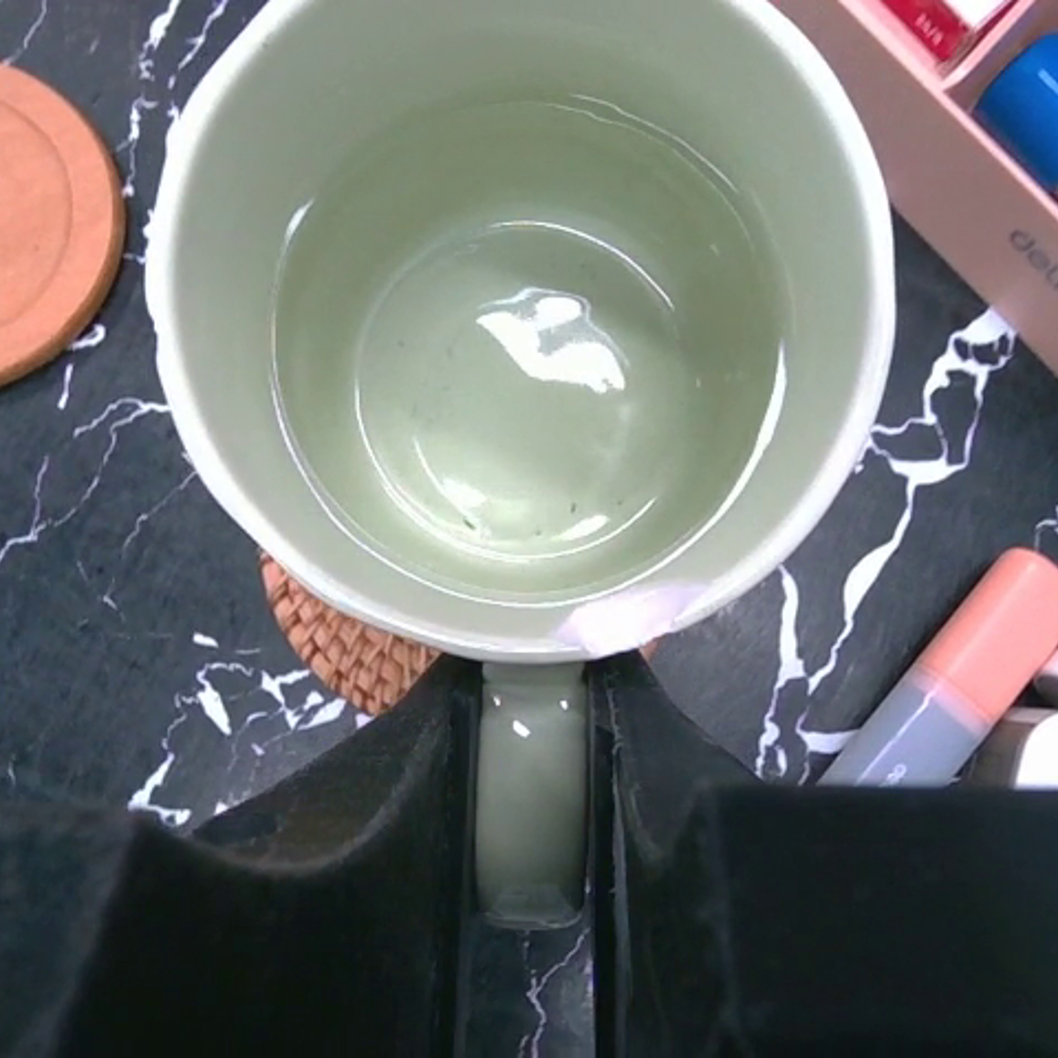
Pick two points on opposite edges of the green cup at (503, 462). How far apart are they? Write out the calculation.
True span ≈ 7.3 cm
Edge pixels: (195, 462), (854, 462)
Span in pixels = 854 - 195 = 659 px
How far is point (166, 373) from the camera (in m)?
0.106
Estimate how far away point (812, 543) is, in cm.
24.6
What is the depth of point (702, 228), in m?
0.136
